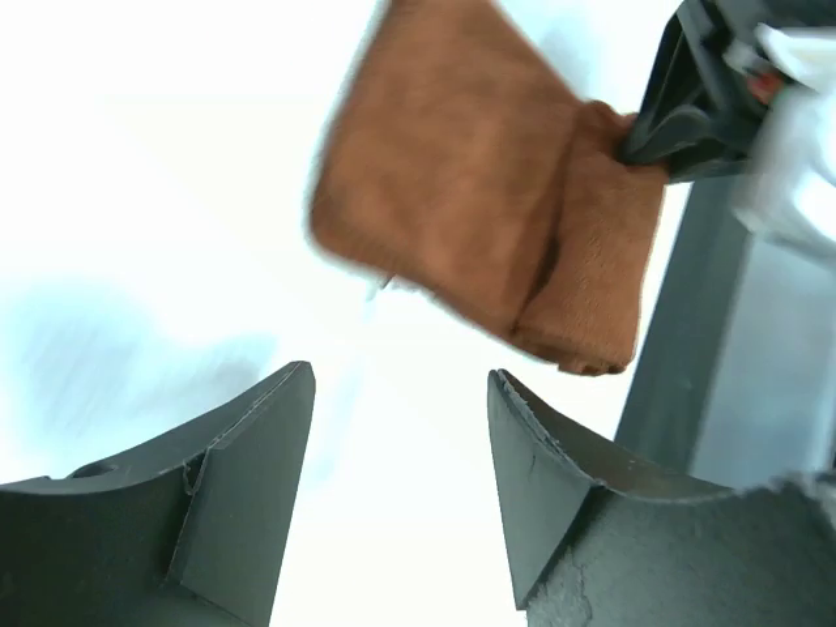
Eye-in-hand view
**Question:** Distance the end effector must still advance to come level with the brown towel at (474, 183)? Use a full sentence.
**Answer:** Counting only the direction the gripper points, the brown towel at (474, 183) is ahead of the jaw tips by 12.8cm.

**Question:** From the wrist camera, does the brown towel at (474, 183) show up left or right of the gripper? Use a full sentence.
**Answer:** Measured against the claw, the brown towel at (474, 183) lies right.

